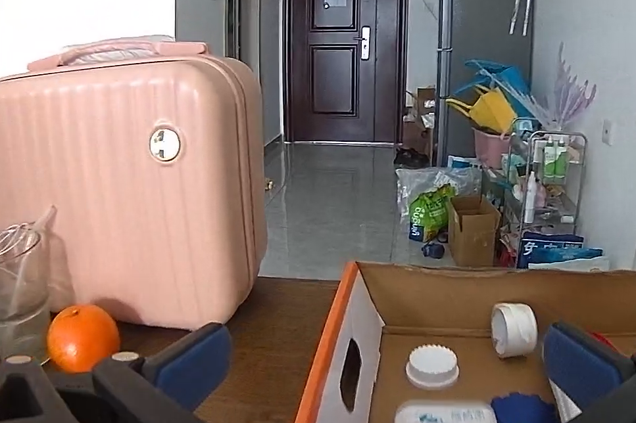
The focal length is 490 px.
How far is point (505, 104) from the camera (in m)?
2.434
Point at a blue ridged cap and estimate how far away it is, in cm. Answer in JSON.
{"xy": [523, 416], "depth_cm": 29.9}
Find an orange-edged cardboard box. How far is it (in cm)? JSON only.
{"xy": [326, 360], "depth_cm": 27.7}
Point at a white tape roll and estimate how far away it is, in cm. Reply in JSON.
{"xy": [513, 330], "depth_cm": 37.1}
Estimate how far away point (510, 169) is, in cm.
221.3
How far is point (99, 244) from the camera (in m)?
0.363
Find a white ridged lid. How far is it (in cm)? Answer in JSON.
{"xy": [433, 366], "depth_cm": 35.4}
